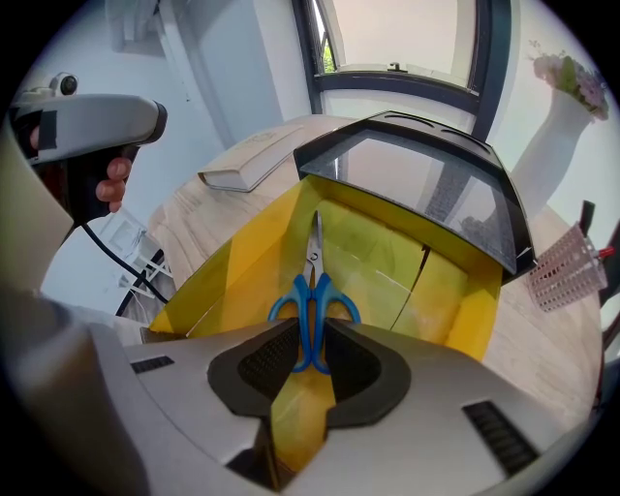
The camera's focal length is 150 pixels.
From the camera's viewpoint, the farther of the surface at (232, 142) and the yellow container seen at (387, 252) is the surface at (232, 142).
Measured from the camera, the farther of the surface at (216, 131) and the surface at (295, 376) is the surface at (216, 131).
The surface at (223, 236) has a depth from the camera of 19.0 cm.
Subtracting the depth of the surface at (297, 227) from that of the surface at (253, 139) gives 11.9 cm.
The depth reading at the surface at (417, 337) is 9.0 cm.
